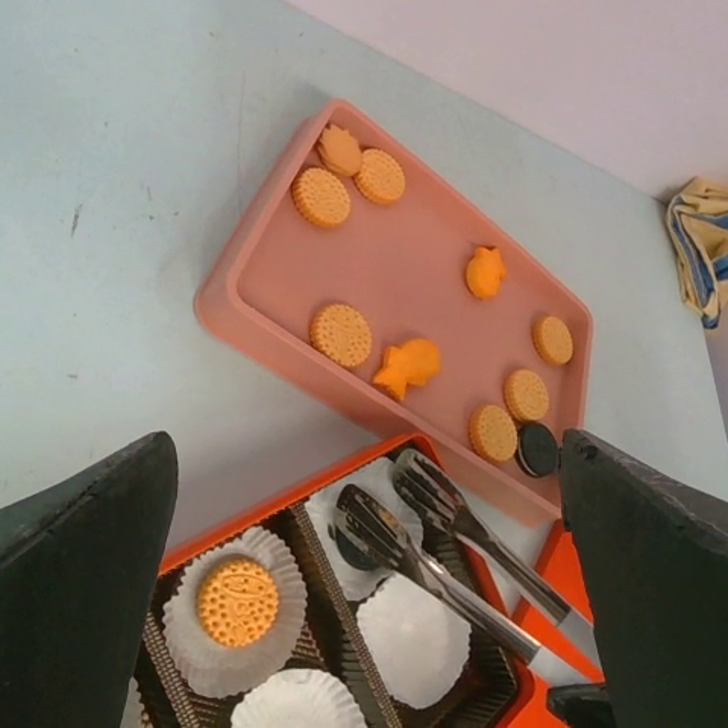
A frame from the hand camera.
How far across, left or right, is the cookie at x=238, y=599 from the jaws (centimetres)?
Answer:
left 8 cm
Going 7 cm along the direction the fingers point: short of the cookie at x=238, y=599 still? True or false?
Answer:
false
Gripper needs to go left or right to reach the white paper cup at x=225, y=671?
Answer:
left
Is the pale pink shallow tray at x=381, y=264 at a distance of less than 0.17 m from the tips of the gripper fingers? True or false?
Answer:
false
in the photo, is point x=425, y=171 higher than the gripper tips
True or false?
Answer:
true
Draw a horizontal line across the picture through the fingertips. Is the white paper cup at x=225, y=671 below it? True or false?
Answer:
true
